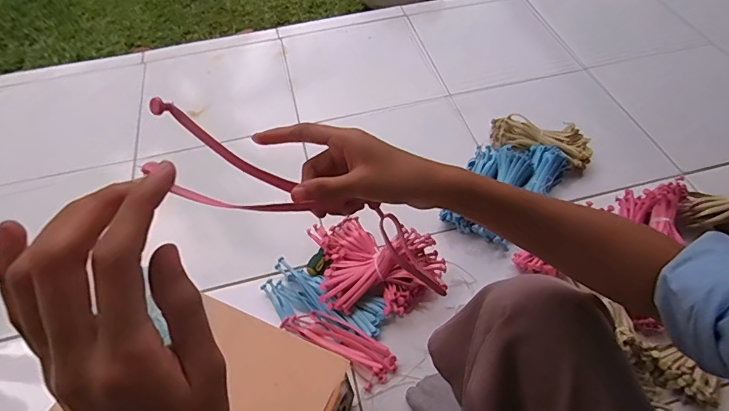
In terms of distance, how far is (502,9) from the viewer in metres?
1.36

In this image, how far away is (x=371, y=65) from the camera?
1292 mm

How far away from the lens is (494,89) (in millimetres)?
1107

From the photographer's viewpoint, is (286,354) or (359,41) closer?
(286,354)

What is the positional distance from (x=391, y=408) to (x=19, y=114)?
1.17m

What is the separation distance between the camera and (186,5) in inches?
72.54

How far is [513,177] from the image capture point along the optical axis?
88.1cm

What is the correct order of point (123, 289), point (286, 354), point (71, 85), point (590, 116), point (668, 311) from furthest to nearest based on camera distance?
point (71, 85), point (590, 116), point (286, 354), point (668, 311), point (123, 289)

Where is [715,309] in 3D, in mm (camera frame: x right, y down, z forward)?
(221, 65, 271)

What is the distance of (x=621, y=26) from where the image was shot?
4.057 ft

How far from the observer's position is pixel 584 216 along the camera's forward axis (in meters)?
0.33

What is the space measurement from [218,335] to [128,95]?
944mm

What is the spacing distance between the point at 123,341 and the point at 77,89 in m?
1.30

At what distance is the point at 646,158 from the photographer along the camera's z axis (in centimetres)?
102.4

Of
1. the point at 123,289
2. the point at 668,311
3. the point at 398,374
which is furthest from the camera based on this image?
the point at 398,374

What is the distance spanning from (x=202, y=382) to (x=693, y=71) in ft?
4.70

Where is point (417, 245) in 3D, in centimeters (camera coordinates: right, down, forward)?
(9.4, 7.1, 77.9)

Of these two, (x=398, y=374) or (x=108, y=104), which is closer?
(x=398, y=374)

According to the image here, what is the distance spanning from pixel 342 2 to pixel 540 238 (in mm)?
1772

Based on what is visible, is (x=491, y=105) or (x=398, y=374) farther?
(x=491, y=105)

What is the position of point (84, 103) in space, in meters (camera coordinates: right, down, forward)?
(-0.738, -0.268, 1.198)

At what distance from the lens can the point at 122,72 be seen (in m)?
1.24

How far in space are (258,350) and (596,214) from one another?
0.39m
